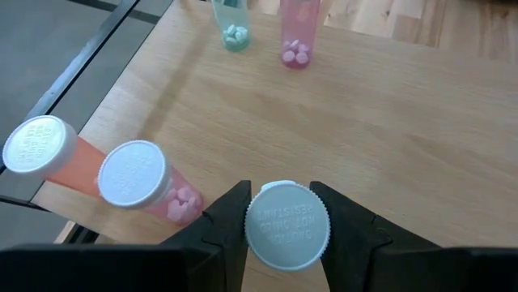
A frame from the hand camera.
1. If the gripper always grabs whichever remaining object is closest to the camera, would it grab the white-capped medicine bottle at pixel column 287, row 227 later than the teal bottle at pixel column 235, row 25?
No.
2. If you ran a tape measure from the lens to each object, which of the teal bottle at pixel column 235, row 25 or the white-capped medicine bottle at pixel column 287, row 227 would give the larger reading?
The teal bottle.
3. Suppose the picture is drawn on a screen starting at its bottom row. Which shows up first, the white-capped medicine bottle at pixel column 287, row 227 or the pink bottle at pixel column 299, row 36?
The white-capped medicine bottle.
